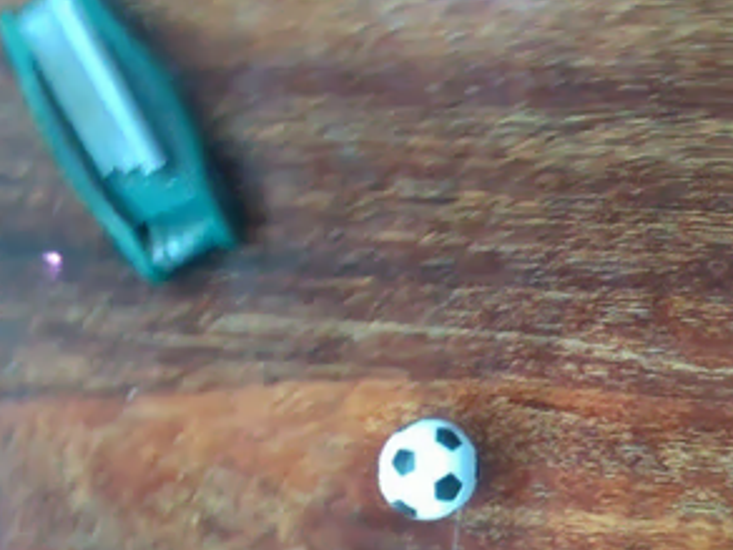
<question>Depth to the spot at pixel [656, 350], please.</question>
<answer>411 mm</answer>
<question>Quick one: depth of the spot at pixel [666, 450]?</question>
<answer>410 mm</answer>
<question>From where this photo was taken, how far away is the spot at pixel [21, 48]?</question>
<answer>423 mm</answer>
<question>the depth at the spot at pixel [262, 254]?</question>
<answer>430 mm</answer>
